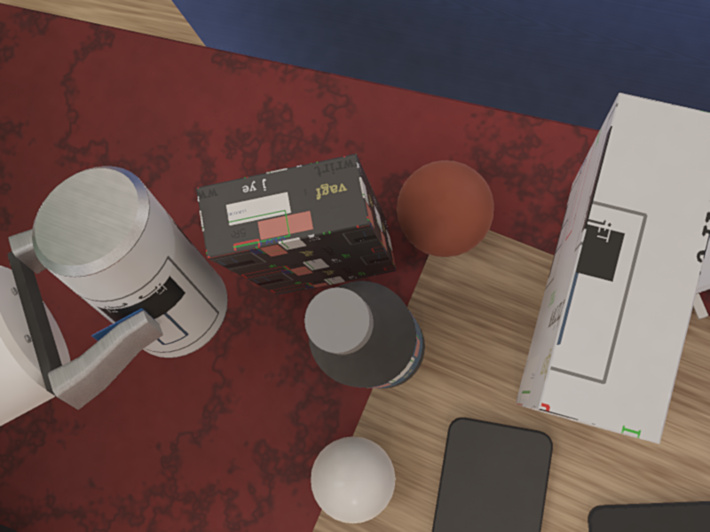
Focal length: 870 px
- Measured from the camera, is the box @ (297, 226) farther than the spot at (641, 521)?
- No.
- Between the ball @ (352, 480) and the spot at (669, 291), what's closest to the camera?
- The spot at (669, 291).
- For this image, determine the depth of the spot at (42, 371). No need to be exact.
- 48 cm.
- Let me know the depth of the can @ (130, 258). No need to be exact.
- 44 cm.
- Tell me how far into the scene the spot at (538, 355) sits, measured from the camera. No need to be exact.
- 51 cm.
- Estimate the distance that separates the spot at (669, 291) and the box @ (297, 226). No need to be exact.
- 19 cm.
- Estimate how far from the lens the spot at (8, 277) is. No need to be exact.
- 50 cm.
